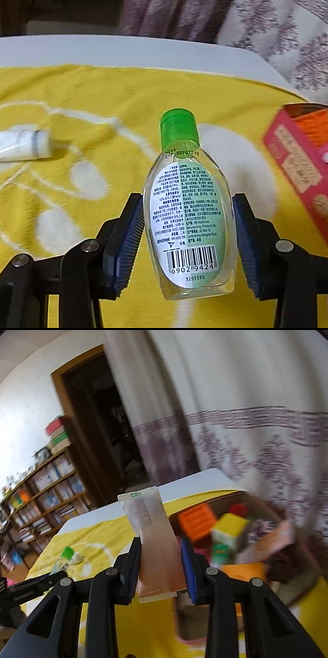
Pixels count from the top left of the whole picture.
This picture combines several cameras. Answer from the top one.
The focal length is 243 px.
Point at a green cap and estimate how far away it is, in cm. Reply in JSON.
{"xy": [179, 127], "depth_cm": 13.6}
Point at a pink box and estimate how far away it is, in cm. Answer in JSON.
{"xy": [315, 194], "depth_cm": 24.8}
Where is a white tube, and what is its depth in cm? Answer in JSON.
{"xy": [12, 145], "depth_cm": 19.2}
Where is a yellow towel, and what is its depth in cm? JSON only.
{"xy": [90, 95], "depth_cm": 30.7}
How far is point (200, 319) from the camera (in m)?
0.15
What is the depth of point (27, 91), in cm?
28.0
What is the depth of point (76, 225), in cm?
18.0
